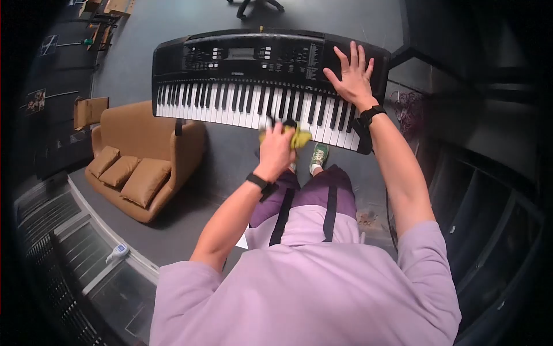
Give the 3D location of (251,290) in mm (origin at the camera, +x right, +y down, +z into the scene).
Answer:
(-44, 178, 219)

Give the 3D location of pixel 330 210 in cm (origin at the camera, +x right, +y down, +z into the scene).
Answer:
(15.5, 12.4, 52.4)

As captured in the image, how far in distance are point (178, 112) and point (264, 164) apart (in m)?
0.47

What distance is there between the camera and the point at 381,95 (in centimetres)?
41.5

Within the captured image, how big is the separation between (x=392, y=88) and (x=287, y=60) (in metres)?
1.27

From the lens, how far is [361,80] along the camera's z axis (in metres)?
0.39

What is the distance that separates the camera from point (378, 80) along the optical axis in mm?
399

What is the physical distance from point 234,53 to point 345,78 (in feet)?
1.16

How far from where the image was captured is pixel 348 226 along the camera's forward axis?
48.3 centimetres

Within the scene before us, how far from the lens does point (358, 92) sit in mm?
376

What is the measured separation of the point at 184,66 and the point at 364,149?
2.326 feet

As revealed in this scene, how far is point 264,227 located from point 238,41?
0.60 metres

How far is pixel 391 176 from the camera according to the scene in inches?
11.63

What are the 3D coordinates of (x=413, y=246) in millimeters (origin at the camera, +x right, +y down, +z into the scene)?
(198, 113, 191)

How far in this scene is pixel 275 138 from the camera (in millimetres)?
465

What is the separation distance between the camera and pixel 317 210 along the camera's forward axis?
1.713 ft

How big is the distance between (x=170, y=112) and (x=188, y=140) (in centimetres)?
76.0

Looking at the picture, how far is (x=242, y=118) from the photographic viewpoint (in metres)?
0.56
